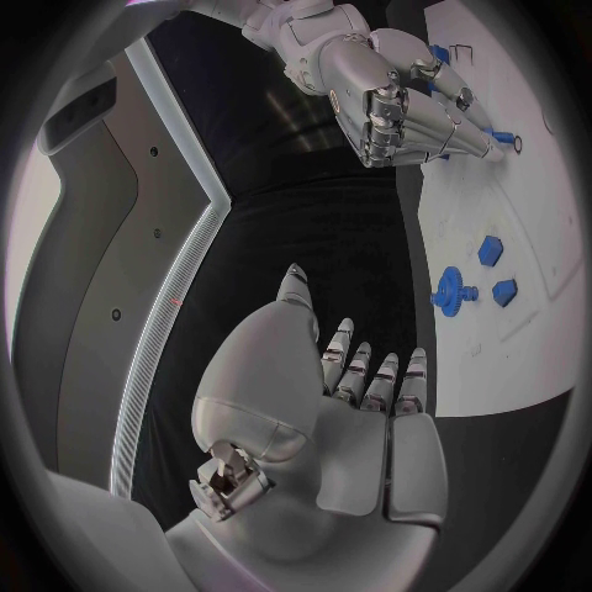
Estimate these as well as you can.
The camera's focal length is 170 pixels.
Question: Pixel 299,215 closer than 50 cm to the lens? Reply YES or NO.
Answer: NO.

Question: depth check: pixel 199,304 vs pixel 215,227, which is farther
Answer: Pixel 215,227.

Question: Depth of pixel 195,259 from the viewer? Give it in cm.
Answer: Around 143.2 cm.

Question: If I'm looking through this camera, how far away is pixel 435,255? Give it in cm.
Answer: Around 24.8 cm.

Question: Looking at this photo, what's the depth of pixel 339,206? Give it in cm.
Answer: Around 106.4 cm.

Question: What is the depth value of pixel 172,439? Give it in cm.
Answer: Around 75.0 cm.

